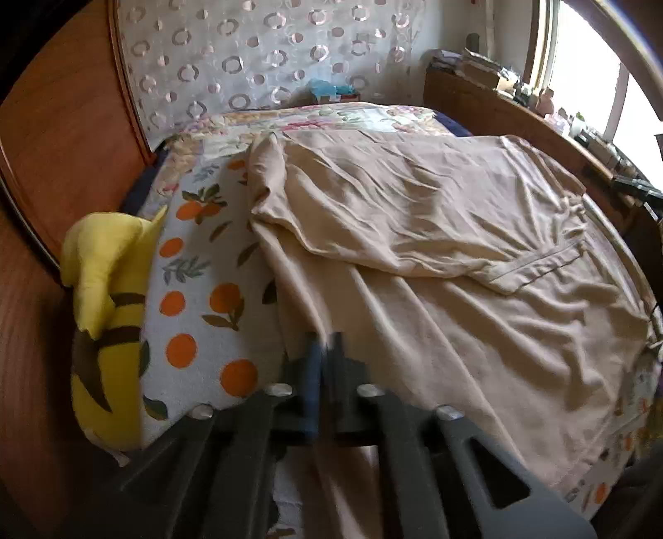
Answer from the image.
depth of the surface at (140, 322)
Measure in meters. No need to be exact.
0.24 m from the camera.

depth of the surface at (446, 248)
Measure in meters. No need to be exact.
0.16 m from the camera.

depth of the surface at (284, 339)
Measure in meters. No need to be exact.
0.13 m from the camera.

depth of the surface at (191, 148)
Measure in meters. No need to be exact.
0.77 m from the camera.

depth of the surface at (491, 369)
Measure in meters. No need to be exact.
0.12 m from the camera.

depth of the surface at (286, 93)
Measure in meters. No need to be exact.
1.52 m from the camera.

